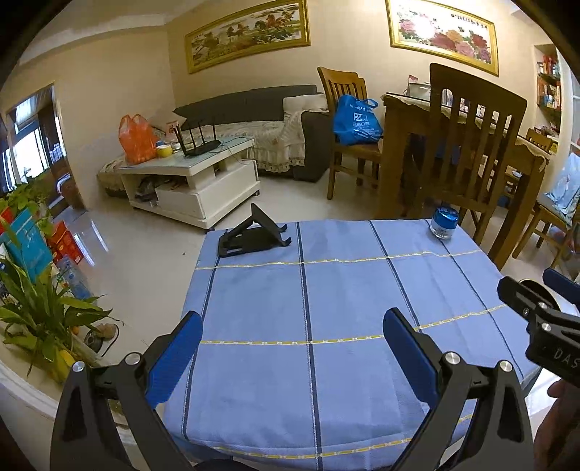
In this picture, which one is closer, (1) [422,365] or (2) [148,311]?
(1) [422,365]

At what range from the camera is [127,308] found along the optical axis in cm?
88.2

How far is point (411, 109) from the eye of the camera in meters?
0.64

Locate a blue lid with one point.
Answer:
[444, 224]

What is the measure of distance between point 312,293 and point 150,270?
3.663 feet

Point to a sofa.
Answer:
(261,123)

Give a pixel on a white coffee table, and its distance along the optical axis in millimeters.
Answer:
[192, 181], 1145 millimeters

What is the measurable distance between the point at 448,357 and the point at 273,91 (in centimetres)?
257.4

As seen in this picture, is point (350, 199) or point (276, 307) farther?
point (350, 199)

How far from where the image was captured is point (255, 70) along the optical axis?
1960 mm

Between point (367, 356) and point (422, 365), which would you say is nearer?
point (422, 365)

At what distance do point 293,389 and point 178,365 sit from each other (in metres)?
0.20

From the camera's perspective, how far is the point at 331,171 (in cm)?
140.1

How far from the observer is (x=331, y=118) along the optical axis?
3.802ft

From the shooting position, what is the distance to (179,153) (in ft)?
4.23

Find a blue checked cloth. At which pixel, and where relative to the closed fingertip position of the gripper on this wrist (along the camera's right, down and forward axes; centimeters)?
(344,308), offset (8.2, 5.3, 19.2)

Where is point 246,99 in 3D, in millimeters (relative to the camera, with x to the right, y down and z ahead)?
(-509, -1714, 2071)

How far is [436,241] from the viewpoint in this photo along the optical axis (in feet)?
1.41

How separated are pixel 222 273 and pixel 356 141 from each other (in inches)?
45.71

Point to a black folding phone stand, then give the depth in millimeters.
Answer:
[254,236], 463 millimeters

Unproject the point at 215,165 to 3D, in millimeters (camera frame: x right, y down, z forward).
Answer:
(-499, -559, 1333)

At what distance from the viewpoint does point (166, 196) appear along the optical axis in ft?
4.30
